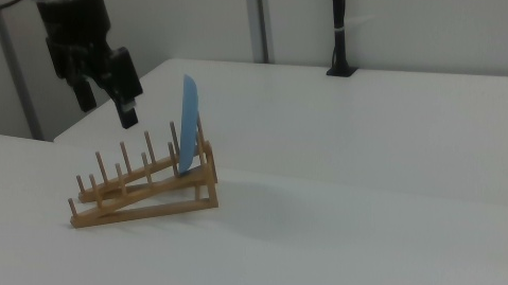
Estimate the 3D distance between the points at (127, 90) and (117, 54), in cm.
4.5
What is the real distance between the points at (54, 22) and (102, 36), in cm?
5.5
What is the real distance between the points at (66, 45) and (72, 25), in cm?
2.6
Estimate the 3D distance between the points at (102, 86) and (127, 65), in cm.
4.6
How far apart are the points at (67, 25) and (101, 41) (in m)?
0.043
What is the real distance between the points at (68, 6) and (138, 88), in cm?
12.0
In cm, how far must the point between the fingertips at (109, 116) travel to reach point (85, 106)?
4.5
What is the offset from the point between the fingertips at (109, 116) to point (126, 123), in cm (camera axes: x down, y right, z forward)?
1.5, 3.0, -3.9
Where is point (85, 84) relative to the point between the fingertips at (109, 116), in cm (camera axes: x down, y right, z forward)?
-4.4, -3.4, 0.9
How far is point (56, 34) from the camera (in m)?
0.746
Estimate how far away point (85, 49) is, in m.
0.771
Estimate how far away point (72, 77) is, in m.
0.825
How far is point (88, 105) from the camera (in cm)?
87.0
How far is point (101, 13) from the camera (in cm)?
75.3
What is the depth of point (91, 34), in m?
0.749
